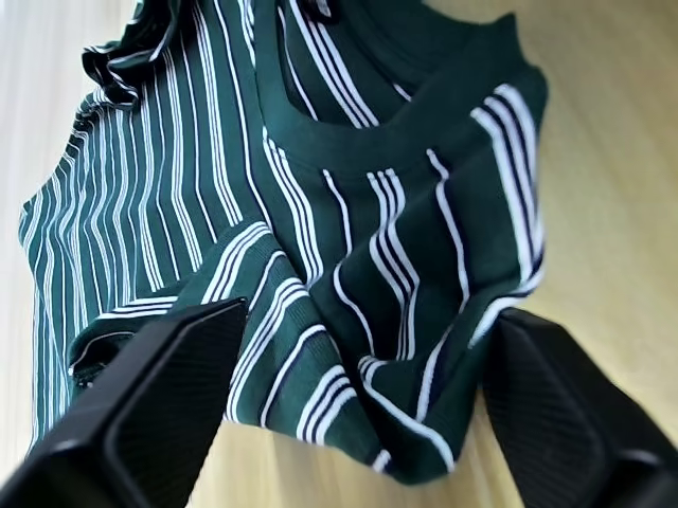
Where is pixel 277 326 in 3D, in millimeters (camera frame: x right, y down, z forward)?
(-24, 18, 113)

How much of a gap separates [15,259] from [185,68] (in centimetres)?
29.1

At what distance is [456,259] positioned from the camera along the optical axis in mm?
88

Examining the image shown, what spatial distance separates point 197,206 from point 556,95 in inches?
6.55

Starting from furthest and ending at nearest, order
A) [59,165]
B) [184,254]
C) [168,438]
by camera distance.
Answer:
[59,165] > [184,254] > [168,438]

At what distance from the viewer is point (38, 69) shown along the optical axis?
365 mm

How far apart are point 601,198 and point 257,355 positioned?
4.56 inches

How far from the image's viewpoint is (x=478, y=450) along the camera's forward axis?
84 millimetres

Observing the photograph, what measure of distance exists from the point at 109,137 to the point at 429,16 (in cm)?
25.7

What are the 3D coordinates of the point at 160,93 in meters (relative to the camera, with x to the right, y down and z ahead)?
(-0.125, -0.123, 0.218)

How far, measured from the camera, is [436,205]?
0.09 meters

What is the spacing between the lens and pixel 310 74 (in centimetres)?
13.1

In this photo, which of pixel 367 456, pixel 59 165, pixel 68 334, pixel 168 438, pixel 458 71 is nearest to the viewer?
pixel 168 438

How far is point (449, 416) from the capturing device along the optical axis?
77 millimetres

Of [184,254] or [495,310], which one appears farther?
[184,254]

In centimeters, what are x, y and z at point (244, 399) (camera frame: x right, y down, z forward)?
(-3.9, 4.8, 12.4)

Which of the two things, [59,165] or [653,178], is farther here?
[59,165]

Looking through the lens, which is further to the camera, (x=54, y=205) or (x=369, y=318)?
(x=54, y=205)

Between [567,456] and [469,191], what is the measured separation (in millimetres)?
62

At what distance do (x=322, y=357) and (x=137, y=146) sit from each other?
8.77 inches

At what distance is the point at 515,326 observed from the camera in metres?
0.07

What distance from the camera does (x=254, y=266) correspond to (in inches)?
5.06

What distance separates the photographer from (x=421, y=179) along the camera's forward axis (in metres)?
0.10
